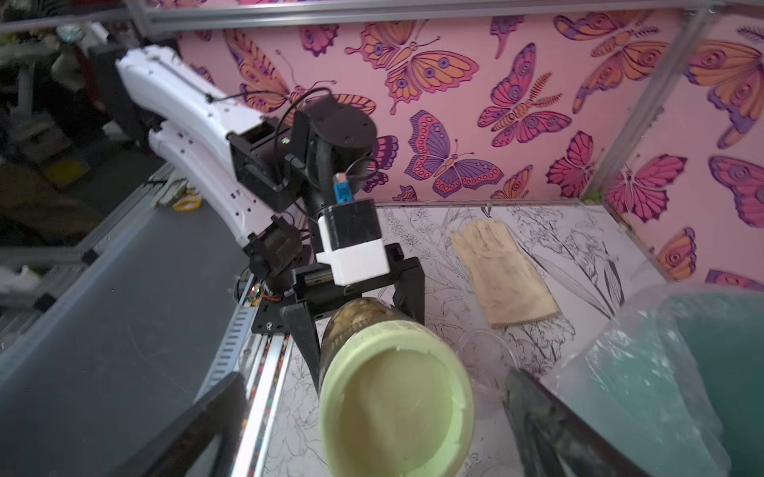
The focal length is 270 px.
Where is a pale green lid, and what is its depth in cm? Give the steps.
Pixel: (396, 404)
Edges: (320, 398), (472, 398)
Size in the image = 472 − 320 = 152 px
Real size ≈ 8.3 cm
Distance = focal length × real size ÷ size in the image = 270 × 8.3 ÷ 152 = 14.7 cm
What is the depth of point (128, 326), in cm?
50.5
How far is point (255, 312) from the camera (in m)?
0.518
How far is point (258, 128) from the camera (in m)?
0.293
